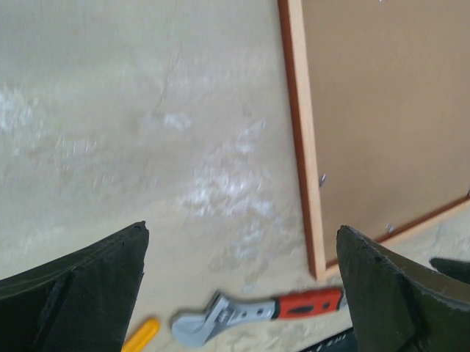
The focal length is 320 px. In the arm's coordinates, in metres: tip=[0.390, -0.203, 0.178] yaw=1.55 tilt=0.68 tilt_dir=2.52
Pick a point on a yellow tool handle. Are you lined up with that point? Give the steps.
Yellow tool handle: at (143, 335)
Going straight down, the gripper lands at: (176, 157)
Offset right in the image ≈ -0.047 m
Offset up in the image ≈ -0.182 m
Image right, in the arm's axes = (cos(yaw), sin(yaw)) = (cos(1.55), sin(1.55)) = (0.021, 1.000)
Image up, in the arm's axes = (-sin(yaw), cos(yaw)) = (-1.000, 0.021)
Move = offset right * image right + offset up * image up = -0.047 * (0.021, 1.000) + (-0.182) * (-1.000, 0.021) = (0.181, -0.051) m
Target = tip + move = (0.390, -0.203) + (0.181, -0.051) = (0.571, -0.254) m
Distance to move = sqrt(0.181^2 + (-0.051)^2) = 0.188 m
Lined up (within 0.02 m)? 0.188 >= 0.02, so no
